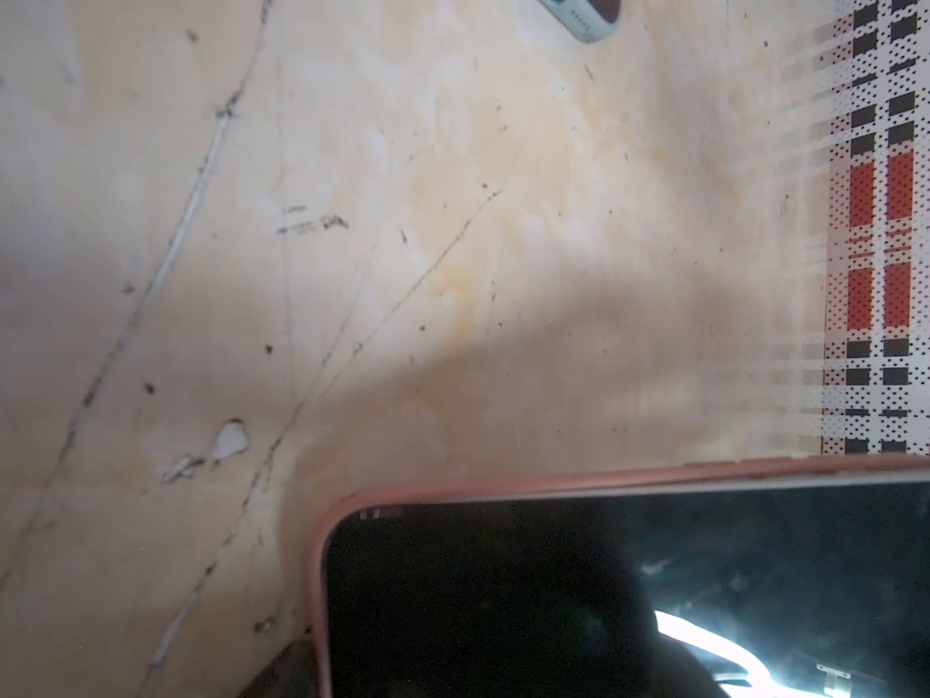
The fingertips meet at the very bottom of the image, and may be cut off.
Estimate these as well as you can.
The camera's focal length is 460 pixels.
How far away from the fingertips is the phone at (632, 644)? Round it.
4 cm away.
